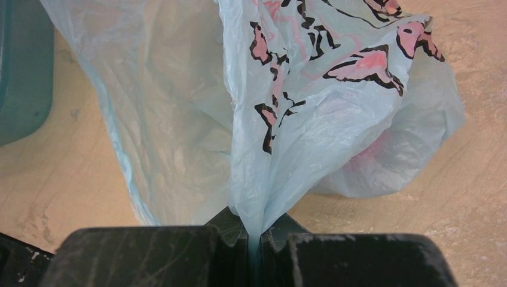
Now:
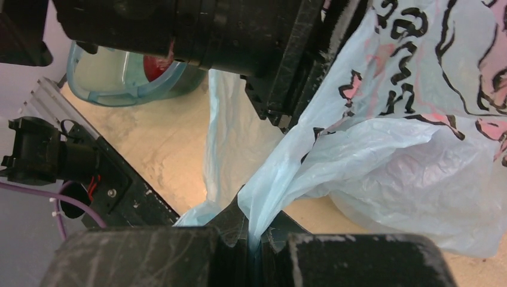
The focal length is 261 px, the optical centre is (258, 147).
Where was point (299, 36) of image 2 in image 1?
moved
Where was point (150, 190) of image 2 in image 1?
[36, 252]
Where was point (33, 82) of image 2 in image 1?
out of view
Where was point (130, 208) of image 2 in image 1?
[14, 285]
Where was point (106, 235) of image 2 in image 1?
on the gripper
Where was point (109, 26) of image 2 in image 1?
moved
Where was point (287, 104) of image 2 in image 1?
moved
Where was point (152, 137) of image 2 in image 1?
[24, 189]
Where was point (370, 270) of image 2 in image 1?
on the gripper
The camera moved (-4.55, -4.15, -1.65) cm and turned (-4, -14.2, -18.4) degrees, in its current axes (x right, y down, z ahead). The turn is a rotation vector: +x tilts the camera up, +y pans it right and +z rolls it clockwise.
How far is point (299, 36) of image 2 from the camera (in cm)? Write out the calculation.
In image 1: it moved, so can't triangulate
Depth ≈ 12.9 cm
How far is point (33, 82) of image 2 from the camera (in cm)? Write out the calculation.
In image 1: out of view, so can't triangulate
Depth ≈ 57.6 cm
